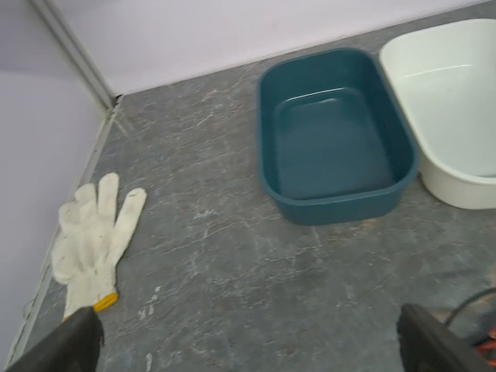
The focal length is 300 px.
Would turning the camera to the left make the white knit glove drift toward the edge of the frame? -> no
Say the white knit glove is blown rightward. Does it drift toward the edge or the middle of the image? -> the middle
